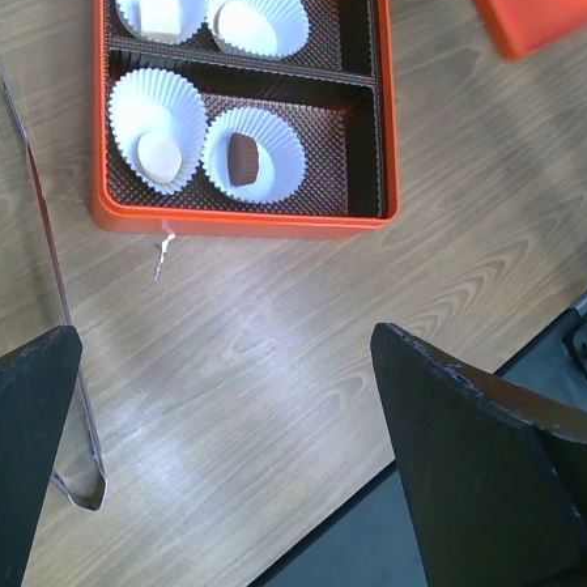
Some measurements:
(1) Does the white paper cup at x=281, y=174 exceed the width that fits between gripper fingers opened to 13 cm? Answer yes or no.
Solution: no
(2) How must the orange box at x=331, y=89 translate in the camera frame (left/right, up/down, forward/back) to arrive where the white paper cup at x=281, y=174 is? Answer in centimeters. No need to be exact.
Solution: left 4, down 6 and back 1
